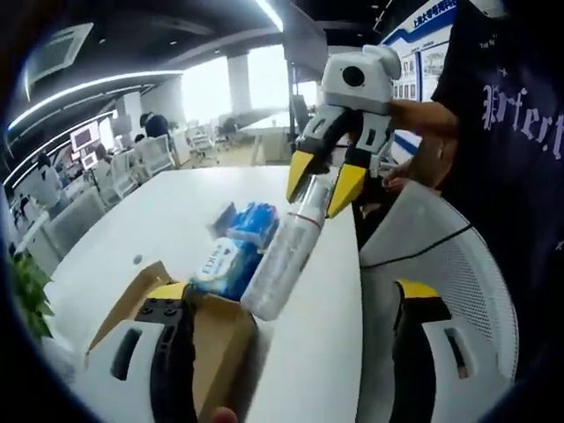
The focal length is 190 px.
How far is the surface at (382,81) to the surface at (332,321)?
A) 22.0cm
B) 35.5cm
B

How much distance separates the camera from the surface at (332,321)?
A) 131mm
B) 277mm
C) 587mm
B

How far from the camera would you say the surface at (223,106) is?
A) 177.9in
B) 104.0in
A

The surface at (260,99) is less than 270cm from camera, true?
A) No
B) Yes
A

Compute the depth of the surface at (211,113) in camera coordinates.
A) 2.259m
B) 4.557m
B

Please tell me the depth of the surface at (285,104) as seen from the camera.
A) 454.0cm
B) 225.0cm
A

